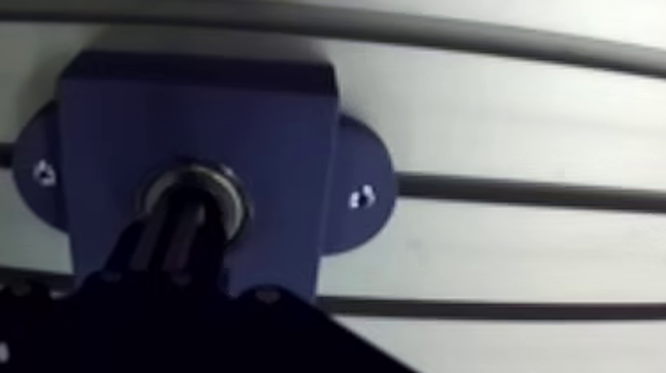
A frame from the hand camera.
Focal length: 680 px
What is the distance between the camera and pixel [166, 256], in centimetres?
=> 14.7
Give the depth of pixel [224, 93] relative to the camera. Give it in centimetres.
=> 17.4
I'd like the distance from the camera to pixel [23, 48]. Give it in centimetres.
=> 18.7
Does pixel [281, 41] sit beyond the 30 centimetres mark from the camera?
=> no
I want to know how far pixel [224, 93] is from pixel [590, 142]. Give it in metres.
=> 0.119
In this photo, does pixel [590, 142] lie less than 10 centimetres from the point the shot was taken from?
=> no
